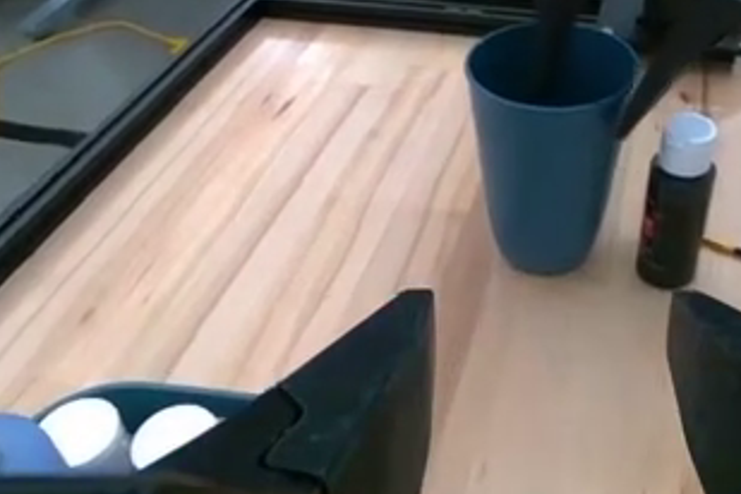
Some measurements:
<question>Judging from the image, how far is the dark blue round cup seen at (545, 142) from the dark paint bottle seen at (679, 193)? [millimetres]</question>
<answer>roughly 77 mm</answer>
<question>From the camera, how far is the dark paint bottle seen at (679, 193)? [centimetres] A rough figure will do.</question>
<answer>Depth: 39 cm.</answer>
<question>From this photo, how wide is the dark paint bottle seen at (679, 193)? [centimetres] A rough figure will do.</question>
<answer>Something like 3 cm.</answer>
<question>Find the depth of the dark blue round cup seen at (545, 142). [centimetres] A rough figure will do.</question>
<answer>Somewhere near 36 cm.</answer>
